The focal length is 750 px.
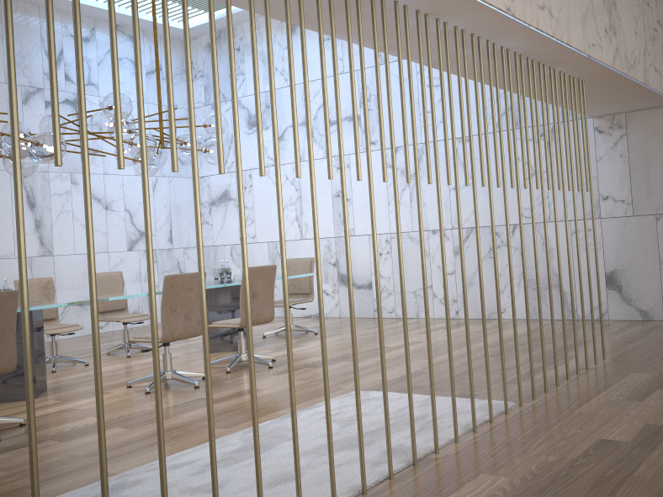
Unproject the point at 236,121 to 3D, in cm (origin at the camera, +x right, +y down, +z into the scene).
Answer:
(-38, -50, 290)

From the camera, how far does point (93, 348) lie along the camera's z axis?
2324 millimetres

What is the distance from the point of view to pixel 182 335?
6.47 metres

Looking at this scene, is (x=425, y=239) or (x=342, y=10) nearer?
(x=342, y=10)

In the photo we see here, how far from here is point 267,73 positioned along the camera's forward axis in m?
12.3

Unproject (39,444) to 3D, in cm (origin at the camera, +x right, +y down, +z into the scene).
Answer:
(-188, 127, 478)

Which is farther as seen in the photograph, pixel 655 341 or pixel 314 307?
pixel 314 307

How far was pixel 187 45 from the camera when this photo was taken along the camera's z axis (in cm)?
270

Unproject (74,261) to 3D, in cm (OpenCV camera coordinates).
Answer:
(-391, 21, 1121)

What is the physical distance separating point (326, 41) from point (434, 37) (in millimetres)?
6854

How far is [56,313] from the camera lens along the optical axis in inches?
333

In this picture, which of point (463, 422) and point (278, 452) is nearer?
point (278, 452)

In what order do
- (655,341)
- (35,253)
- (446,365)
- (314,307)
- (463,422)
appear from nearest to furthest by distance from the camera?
1. (463,422)
2. (446,365)
3. (655,341)
4. (35,253)
5. (314,307)

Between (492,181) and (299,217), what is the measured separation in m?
3.33

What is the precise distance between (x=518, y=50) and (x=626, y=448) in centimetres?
295

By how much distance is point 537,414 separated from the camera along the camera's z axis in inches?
191

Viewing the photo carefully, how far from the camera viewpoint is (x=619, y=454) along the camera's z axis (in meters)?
3.91

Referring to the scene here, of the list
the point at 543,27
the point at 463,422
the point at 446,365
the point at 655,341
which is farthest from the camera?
the point at 655,341

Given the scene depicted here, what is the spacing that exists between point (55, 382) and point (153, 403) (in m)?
1.81

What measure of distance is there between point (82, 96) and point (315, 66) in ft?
31.8

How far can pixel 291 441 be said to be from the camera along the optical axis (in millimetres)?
4421

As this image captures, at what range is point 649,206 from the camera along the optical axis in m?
8.98

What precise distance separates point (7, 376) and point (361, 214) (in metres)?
6.18
